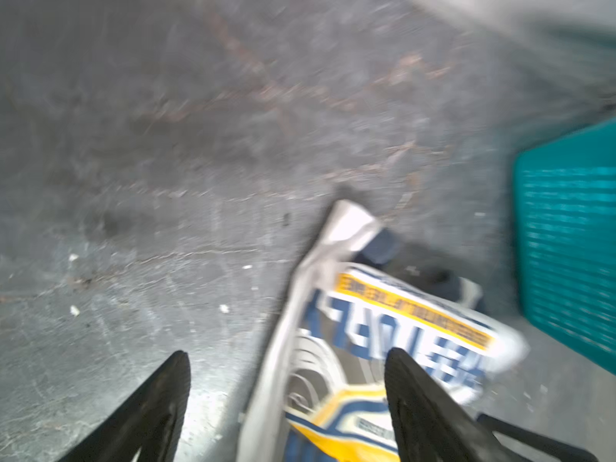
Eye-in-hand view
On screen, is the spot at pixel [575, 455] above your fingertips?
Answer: No
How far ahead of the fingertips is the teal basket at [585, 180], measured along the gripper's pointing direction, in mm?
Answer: Approximately 150mm
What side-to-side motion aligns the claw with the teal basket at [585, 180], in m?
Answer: 0.260m right
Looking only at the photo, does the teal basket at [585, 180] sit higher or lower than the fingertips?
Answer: Higher
